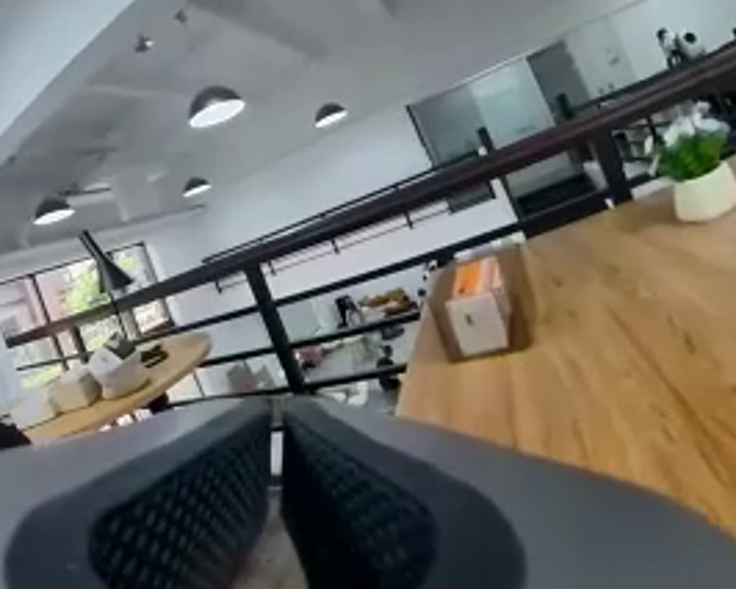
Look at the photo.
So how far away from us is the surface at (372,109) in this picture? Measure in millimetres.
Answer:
6511 millimetres.
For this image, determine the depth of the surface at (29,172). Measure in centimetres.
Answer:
447.0 centimetres.
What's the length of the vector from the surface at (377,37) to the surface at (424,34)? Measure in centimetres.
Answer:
77.3 centimetres.
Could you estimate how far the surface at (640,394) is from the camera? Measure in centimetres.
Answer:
41.5 centimetres.
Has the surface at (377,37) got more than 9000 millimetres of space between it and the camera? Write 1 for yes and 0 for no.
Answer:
0
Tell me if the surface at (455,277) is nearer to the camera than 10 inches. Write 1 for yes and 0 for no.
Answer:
0
